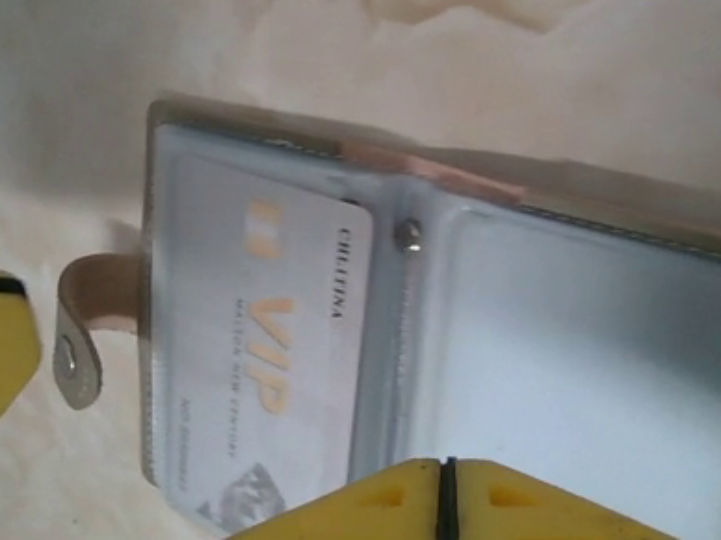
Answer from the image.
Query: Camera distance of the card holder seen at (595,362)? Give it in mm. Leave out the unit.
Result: 116
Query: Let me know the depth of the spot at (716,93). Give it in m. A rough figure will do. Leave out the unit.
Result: 0.10
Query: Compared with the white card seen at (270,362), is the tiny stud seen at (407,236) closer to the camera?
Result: Yes.
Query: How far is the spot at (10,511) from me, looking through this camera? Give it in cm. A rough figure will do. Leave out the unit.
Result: 27
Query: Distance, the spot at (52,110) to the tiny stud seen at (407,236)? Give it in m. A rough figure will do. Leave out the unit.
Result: 0.12
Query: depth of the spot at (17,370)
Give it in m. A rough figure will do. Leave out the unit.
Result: 0.15
